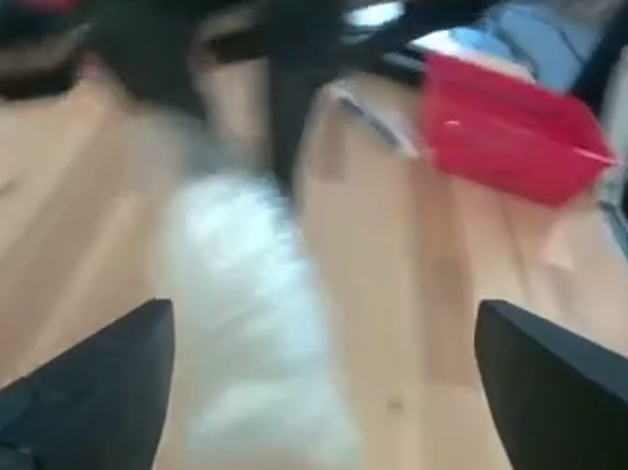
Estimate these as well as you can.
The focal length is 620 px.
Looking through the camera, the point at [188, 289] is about 15.0 centimeters away.
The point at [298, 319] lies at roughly 16.1 centimeters from the camera.
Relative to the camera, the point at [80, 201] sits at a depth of 33.7 centimeters.
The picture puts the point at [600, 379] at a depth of 7.5 centimeters.
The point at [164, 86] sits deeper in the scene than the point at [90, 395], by 10.7 centimeters.
